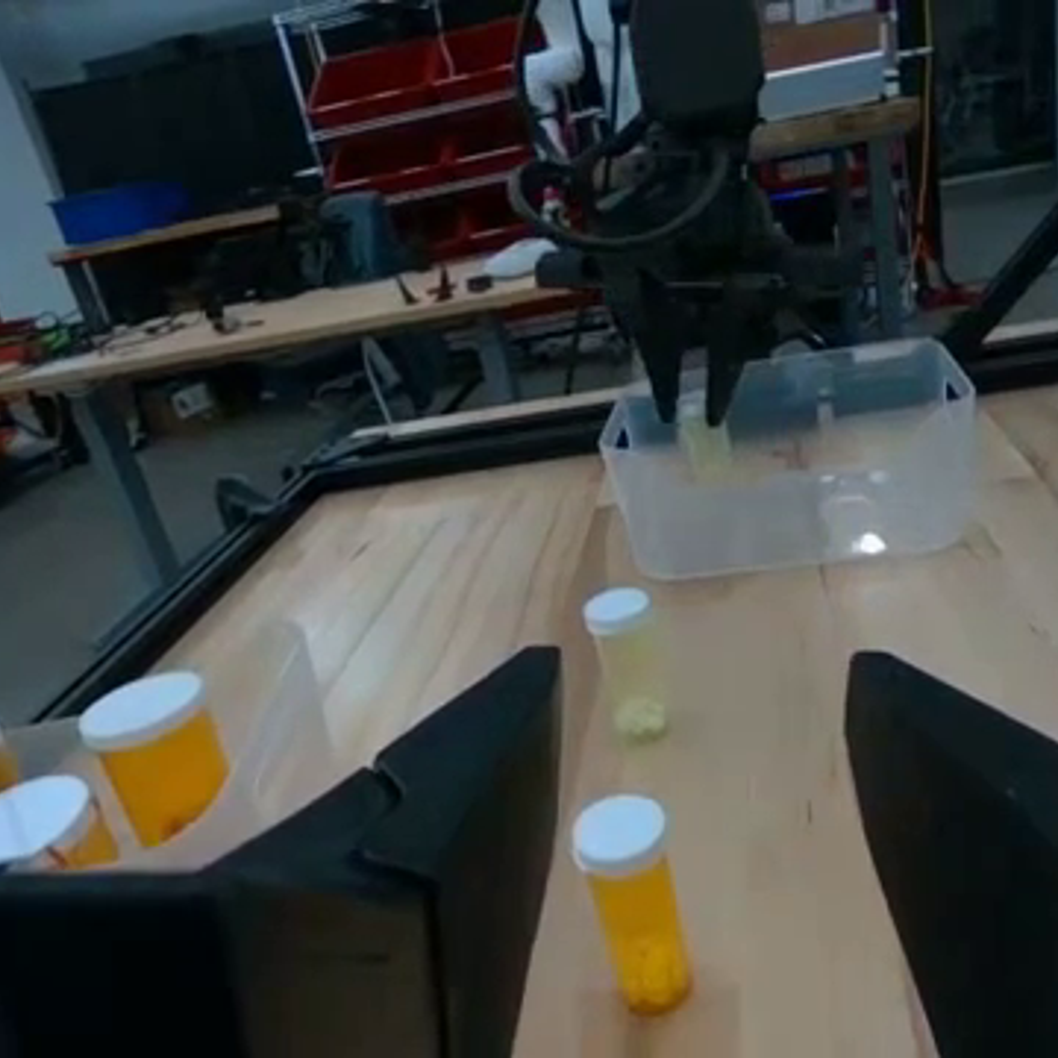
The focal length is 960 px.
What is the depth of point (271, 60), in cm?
423.1
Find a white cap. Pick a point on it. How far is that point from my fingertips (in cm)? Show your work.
Where the fingertips would meet: pixel (724, 704), depth ≈ 11.0 cm
White cap: pixel (618, 833), depth ≈ 26.3 cm
Ahead = object depth - fingertip depth = 26.3 - 11.0 = 15.3 cm
Right of the fingertips ≈ -1.5 cm
Down from the fingertips ≈ 6.3 cm
Total distance = √(ahead² + right² + down²) = √(15.3² + (-1.5)² + 6.3²) = 16.6 cm
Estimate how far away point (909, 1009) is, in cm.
26.6
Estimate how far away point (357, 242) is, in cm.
334.9
